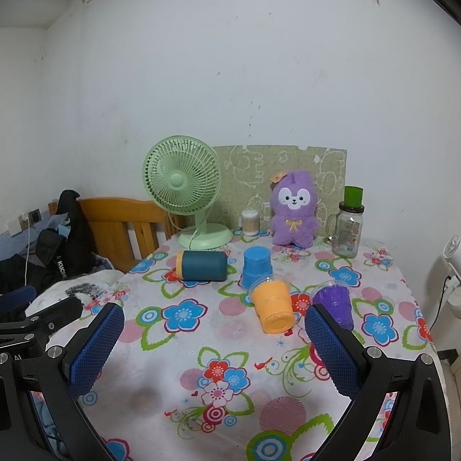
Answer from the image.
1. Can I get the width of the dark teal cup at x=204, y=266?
About 2.8 in.
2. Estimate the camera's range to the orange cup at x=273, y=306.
About 12.7 in.
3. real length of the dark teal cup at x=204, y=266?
About 4.5 in.
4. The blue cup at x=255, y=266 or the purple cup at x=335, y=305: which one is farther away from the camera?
The blue cup.
